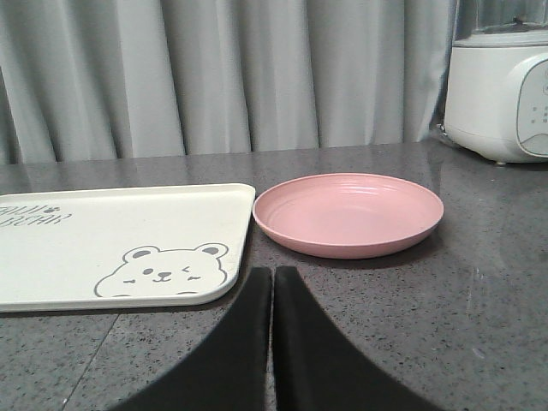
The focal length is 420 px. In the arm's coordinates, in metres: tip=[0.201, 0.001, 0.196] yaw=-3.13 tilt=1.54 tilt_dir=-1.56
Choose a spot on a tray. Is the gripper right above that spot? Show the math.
Tray: pixel (341, 214)
Where the gripper would land: below the image
Offset right in the image ≈ 0.073 m
Offset up in the image ≈ 0.335 m
Image right, in the arm's axes = (cos(yaw), sin(yaw)) = (cos(-3.13), sin(-3.13)) = (-1.000, -0.012)
Image up, in the arm's axes = (-sin(yaw), cos(yaw)) = (0.012, -1.000)
Move = offset right × image right + offset up × image up = 0.073 × (-1.000, -0.012) + 0.335 × (0.012, -1.000) = (-0.069, -0.336) m
Target = tip + move = (0.201, 0.001) + (-0.069, -0.336) = (0.132, -0.335) m
Distance to move = √((-0.069)² + (-0.336)²) = 0.343 m
Lined up (within 0.02 m)? 0.343 ≥ 0.02, so no
